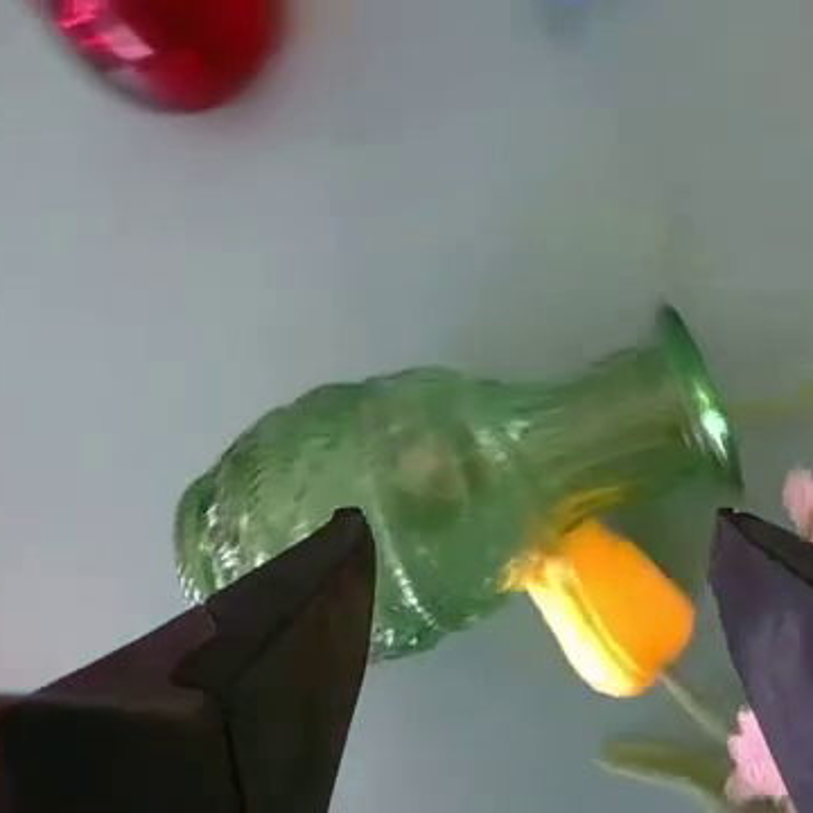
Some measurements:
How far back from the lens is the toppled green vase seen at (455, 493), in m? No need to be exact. 0.16 m
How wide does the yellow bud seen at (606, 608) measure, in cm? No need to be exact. 4 cm
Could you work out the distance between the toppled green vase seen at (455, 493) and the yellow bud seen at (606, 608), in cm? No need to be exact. 5 cm
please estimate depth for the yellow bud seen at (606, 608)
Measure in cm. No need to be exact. 18 cm
